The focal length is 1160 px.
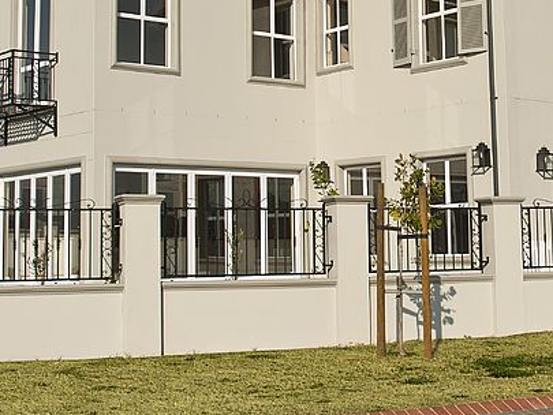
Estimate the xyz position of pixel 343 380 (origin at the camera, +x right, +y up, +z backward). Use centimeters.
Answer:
(68, -174, -1168)

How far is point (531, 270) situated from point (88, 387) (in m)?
7.30

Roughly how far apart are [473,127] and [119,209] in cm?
789

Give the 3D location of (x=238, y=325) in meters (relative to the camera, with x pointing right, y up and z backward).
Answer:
(-0.47, -1.47, -14.53)

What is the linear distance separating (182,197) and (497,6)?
6500mm

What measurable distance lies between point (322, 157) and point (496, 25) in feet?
15.4

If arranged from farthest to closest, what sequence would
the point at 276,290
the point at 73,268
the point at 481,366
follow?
the point at 73,268 > the point at 276,290 > the point at 481,366

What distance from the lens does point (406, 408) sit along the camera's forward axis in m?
9.95

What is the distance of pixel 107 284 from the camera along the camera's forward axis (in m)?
14.2

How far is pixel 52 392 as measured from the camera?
11174 millimetres

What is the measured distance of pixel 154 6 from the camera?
825 inches

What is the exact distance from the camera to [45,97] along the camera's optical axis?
2118cm

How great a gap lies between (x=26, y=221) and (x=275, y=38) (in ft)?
19.2

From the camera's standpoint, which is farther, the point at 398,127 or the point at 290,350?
the point at 398,127

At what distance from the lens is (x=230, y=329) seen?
570 inches

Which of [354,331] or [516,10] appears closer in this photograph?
[354,331]

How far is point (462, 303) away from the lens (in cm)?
1557

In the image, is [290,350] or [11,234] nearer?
[290,350]

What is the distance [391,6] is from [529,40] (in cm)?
289

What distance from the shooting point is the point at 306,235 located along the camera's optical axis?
54.5 ft

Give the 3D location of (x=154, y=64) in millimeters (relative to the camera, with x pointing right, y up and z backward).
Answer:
(-2168, 2557, -20799)

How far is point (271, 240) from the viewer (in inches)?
808

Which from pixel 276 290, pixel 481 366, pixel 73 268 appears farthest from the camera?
pixel 73 268
